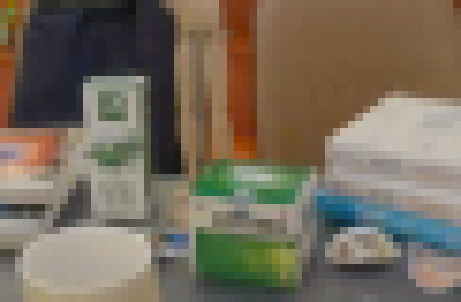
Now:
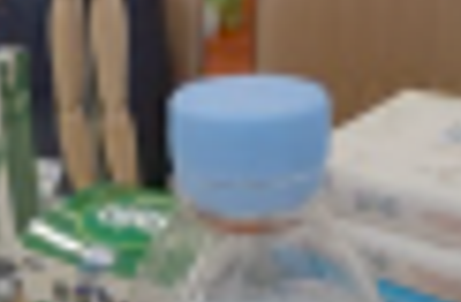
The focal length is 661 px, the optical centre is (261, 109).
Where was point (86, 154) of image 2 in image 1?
[198, 143]
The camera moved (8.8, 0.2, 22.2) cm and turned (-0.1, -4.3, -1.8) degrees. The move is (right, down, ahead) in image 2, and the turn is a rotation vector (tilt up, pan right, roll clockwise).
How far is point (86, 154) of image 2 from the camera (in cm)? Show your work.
Match in image 1: (198, 143)
Lens distortion: small
With the camera's turn undone = (198, 143) rotated by (0.1, 4.3, 1.8) degrees = (247, 140)
Parallax in x = 247 - 86 = 161 px
Pixels from centre = 247 - 261 = -14 px
Depth = (focal length × move right - pixels from centre × move ahead) / parallax = (661 × 8.8 - (-14) × 22.2) / 161 = (5816.8 - (-310.8)) / 161 = 6127.6 / 161 = 38.1 cm
